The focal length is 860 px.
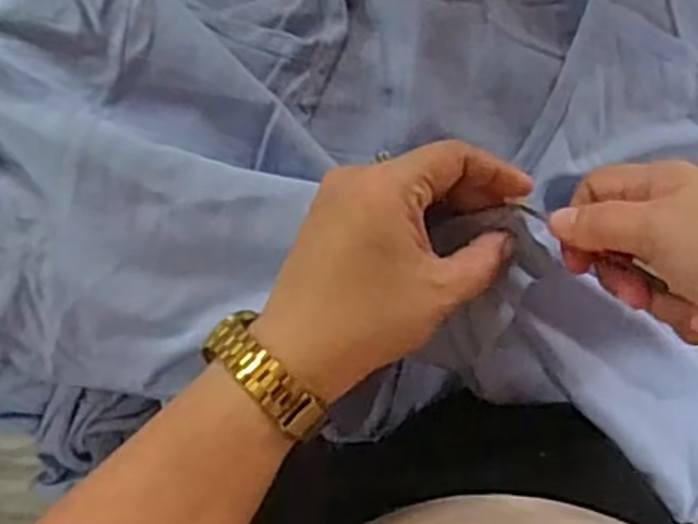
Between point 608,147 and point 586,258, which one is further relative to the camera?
point 608,147

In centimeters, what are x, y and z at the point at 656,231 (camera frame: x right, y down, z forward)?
(11.2, -1.1, 30.3)

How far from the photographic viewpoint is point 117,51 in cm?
41.9

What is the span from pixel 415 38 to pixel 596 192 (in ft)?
0.484

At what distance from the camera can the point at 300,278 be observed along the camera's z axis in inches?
12.81

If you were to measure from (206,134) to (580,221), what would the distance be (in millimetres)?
195

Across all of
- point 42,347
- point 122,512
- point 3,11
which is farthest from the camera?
point 42,347

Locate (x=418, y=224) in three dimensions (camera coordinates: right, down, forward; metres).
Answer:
(0.027, -0.014, 0.323)

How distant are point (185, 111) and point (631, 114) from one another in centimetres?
23.6

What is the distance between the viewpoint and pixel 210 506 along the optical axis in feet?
0.996

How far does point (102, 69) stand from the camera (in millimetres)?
423

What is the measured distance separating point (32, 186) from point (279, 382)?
183mm

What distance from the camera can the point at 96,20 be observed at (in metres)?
0.414

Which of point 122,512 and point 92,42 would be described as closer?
point 122,512

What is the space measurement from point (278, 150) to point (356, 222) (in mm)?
127

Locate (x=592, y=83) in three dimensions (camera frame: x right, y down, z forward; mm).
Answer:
(133, -97, 458)

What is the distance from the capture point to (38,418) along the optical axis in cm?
60.5

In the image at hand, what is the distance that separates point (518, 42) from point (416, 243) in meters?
0.186

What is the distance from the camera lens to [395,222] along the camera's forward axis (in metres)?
0.315

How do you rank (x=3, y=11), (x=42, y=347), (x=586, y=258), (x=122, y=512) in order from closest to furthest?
1. (x=122, y=512)
2. (x=586, y=258)
3. (x=3, y=11)
4. (x=42, y=347)

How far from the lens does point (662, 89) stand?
46.1 cm

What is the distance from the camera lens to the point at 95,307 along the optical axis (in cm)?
42.0

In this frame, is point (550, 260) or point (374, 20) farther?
point (374, 20)
